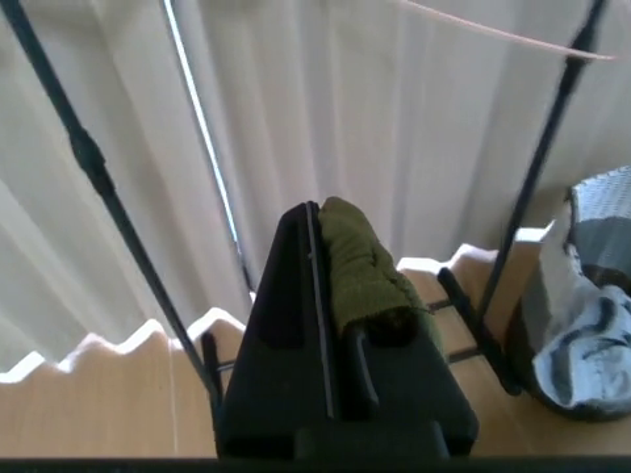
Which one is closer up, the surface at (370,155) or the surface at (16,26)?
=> The surface at (16,26)
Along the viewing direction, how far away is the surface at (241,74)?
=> About 76.1 cm
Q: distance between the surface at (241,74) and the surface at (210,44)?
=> About 10.0 cm
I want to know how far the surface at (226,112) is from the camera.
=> About 76.0 cm
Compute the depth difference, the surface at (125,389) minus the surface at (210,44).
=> About 48.6 cm
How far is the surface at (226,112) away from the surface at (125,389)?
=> About 84.2 cm
